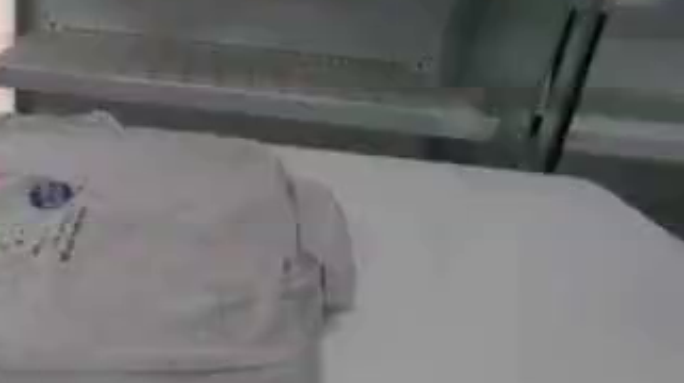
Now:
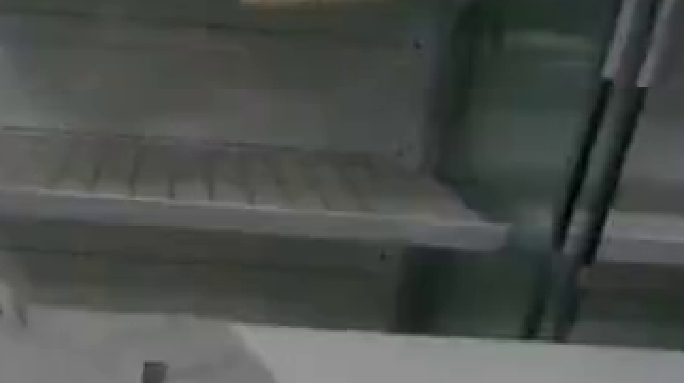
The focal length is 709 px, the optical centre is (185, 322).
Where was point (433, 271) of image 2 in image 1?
hidden
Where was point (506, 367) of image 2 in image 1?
[433, 174]
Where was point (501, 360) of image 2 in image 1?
[432, 171]
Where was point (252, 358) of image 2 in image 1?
[263, 157]
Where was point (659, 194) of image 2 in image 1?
[651, 107]
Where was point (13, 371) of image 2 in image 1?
[113, 152]
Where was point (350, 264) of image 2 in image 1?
hidden
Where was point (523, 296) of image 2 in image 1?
hidden
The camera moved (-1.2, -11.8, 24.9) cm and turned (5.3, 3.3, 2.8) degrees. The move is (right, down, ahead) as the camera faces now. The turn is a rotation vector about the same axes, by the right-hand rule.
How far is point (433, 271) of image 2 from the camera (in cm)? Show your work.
Same point in image 1: hidden, so can't triangulate
Depth ~ 131.1 cm
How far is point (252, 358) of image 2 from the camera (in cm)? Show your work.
Same point in image 1: (263, 157)
Lens distortion: small
Without the rotation = (263, 157) rotated by (-5.3, -3.3, -2.8) degrees = (215, 223)
Parallax in y = 223 - 358 = -135 px
Pixels from centre = 223 - 322 = -99 px
Depth = (focal length * move down - pixels from centre * move ahead) / parallax = (709 * (-11.8) - (-99) * 24.9) / (-135) = (-8366.2 - (-2465.1)) / (-135) = -5901.1 / (-135) = 43.7 cm
